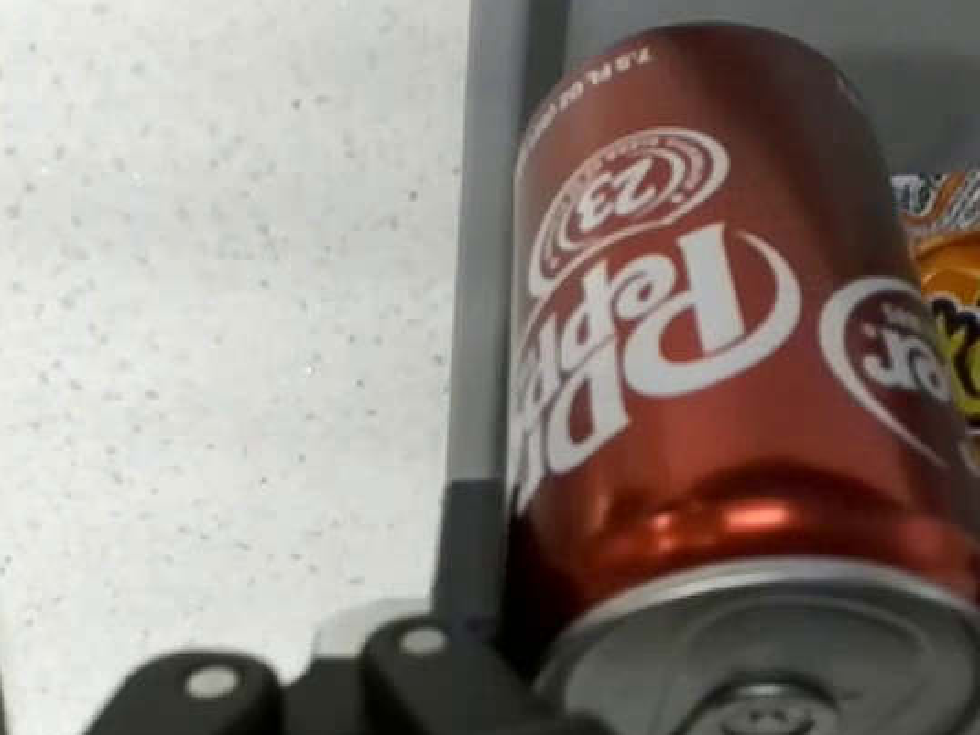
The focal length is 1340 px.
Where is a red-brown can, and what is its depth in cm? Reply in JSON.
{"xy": [746, 556], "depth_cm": 13.2}
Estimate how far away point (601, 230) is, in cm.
17.1
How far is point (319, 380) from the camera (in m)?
0.332
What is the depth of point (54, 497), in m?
0.355
